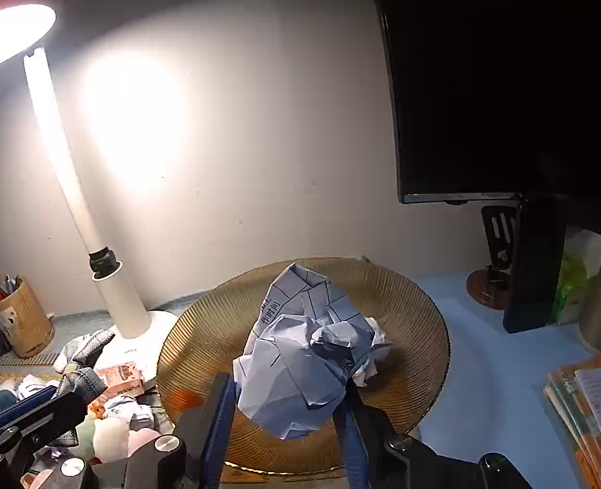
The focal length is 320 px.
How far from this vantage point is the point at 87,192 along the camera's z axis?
38.1 cm

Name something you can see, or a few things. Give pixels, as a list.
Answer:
- dark monitor (538, 63)
- ribbed amber glass bowl (423, 347)

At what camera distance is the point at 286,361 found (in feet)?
0.303

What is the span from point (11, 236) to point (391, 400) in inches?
24.73

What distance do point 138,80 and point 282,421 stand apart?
40.2 cm

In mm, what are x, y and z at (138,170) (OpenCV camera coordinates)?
(-207, -104, 376)

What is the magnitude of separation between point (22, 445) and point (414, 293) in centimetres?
33.5

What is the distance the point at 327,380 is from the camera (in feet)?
0.297

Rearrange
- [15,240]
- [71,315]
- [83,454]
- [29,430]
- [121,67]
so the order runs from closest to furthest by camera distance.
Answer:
[29,430] < [83,454] < [121,67] < [15,240] < [71,315]

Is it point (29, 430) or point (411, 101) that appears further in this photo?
point (411, 101)

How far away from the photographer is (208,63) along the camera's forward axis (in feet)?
1.069

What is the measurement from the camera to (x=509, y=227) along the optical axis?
370mm

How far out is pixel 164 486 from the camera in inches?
2.02

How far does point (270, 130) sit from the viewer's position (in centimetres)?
36.5

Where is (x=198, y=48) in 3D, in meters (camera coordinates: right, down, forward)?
(-0.112, -0.236, 0.316)

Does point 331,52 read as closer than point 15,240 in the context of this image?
Yes

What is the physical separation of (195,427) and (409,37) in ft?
0.989

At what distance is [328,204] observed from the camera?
1.337 feet
